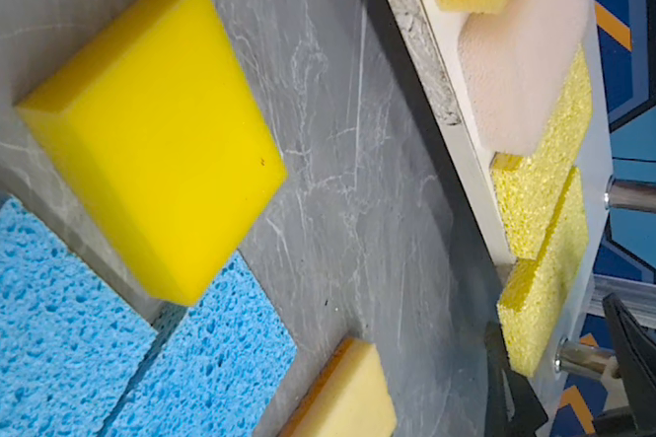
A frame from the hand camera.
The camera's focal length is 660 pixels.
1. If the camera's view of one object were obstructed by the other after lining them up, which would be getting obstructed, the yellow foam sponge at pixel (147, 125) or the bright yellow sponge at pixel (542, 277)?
The bright yellow sponge.
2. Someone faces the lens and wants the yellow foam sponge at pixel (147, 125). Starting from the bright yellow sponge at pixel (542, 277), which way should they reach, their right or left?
Right.
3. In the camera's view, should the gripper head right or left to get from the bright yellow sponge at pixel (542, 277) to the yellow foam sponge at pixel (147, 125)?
Left.
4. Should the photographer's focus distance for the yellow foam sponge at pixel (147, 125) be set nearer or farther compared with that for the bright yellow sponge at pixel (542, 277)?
Nearer.
